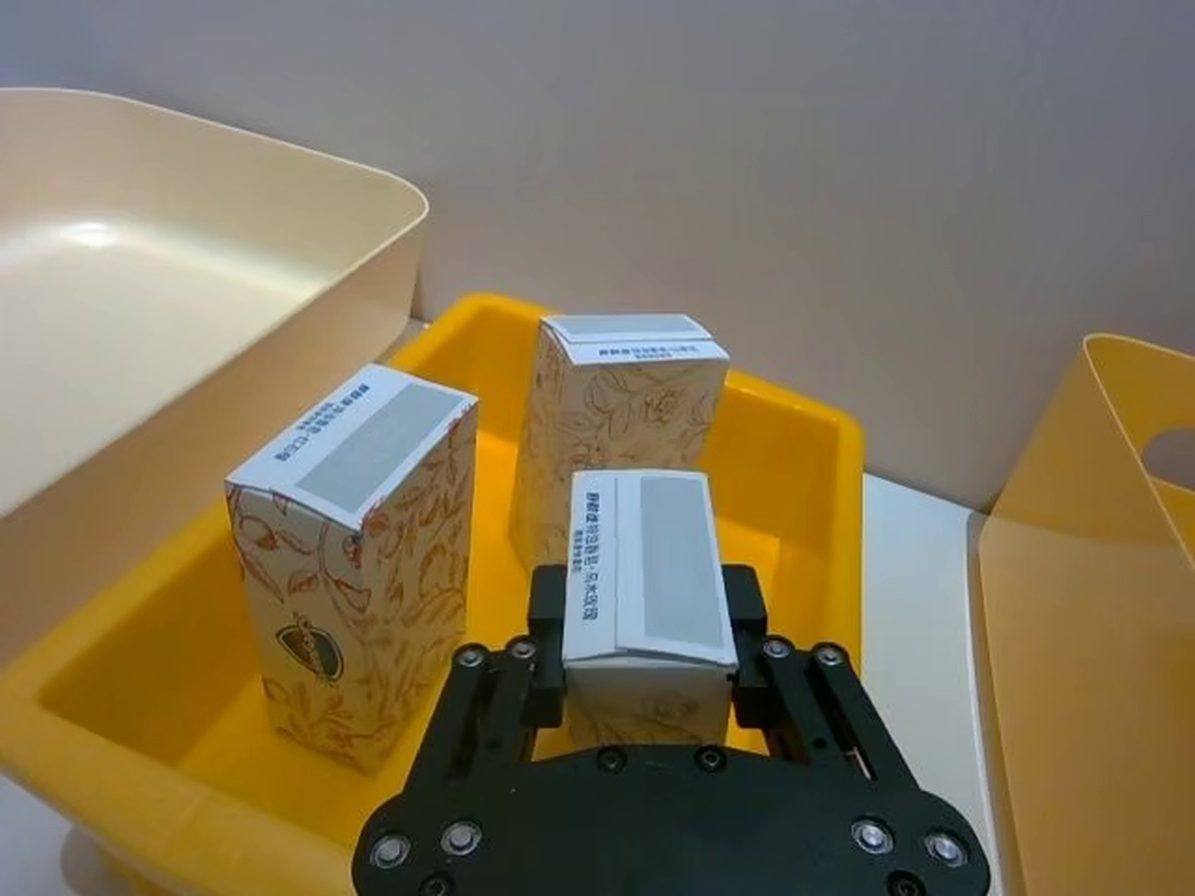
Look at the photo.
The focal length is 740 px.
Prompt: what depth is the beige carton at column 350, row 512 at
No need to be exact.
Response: It's roughly 0.16 metres from the lens.

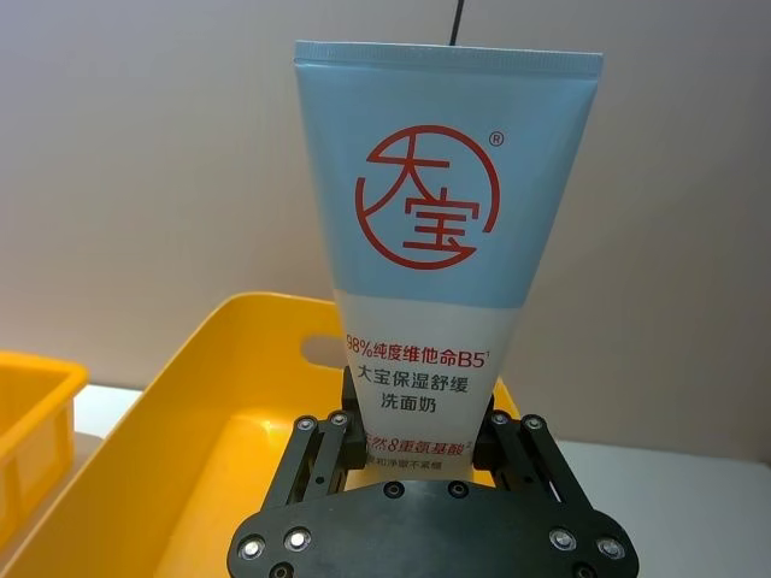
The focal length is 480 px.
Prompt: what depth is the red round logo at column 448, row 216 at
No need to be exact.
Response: It's roughly 0.12 metres from the lens.

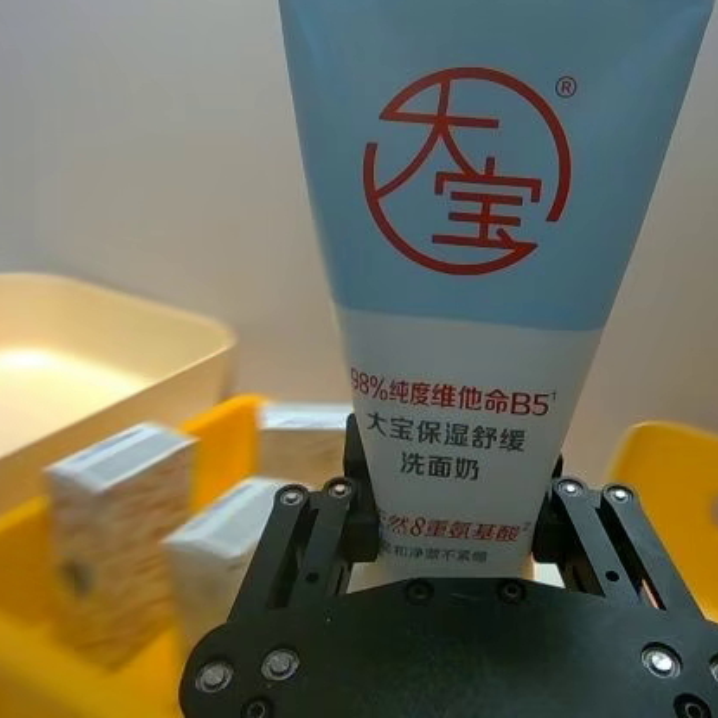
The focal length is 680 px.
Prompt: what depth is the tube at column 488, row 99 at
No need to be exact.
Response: It's roughly 0.11 metres from the lens.

